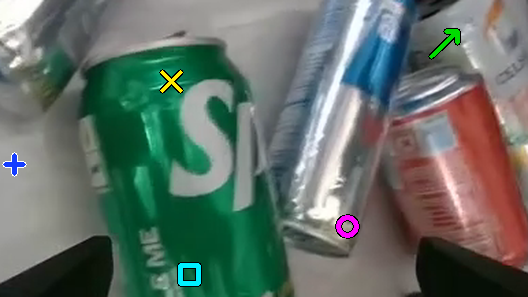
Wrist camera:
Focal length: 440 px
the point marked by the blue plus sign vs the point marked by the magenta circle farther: the point marked by the magenta circle
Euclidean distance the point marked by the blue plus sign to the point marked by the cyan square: 3.1 inches
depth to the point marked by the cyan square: 5.2 inches
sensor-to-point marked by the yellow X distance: 5.3 inches
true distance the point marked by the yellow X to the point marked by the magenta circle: 4.0 inches
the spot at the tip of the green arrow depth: 10.6 inches
